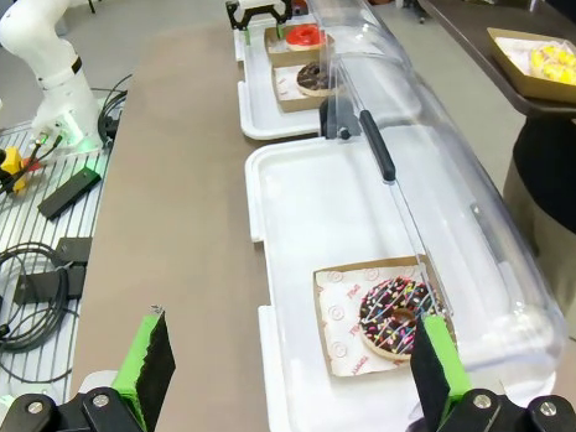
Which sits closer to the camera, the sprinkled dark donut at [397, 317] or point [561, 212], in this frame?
That would be the sprinkled dark donut at [397, 317].
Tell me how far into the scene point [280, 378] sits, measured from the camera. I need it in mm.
Depth: 442 mm.
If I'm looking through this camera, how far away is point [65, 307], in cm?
Approximately 71.9 cm.
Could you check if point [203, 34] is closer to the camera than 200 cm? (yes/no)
Yes.
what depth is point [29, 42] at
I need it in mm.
That's 795 mm.
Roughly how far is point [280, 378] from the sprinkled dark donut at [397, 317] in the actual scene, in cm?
I get 13.6 cm.
